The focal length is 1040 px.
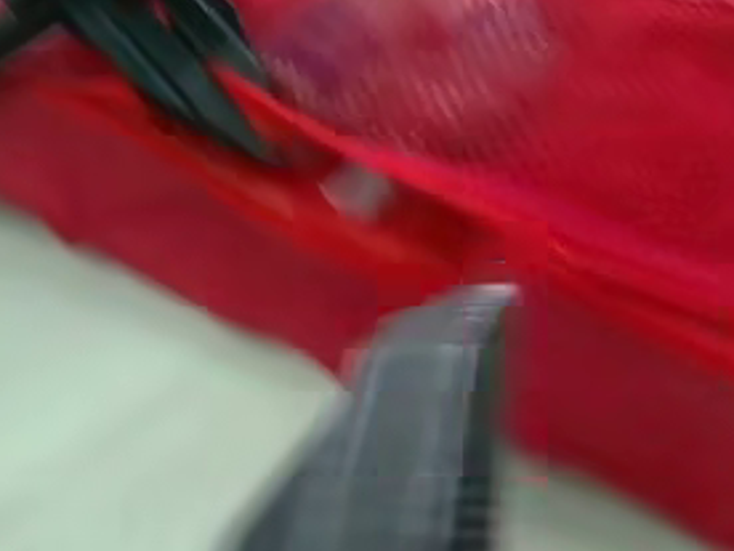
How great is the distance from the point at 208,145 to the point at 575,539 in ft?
0.489

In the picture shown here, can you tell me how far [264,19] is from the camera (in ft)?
1.028

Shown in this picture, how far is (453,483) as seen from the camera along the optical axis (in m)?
0.063

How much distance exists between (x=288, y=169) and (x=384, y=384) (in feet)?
0.684

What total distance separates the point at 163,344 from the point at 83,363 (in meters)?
0.019

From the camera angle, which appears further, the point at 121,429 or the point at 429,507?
the point at 121,429

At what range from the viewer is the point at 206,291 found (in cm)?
26.9

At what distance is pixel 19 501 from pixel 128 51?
0.122 m

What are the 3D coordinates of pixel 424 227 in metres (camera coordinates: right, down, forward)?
(0.014, -0.012, 0.251)

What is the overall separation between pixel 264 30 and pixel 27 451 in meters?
0.136

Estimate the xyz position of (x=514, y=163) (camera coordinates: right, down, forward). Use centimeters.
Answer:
(3.7, -2.8, 25.4)

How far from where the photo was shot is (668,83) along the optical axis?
256 millimetres

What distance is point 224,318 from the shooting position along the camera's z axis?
0.263 m

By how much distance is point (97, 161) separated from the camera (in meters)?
0.300

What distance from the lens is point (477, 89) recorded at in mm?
270

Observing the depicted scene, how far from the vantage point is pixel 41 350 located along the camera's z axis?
0.266 meters

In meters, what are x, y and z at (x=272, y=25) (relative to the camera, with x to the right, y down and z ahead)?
(-0.026, -0.073, 0.310)

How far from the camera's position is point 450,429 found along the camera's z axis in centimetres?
6.7

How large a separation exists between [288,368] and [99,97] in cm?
10.8
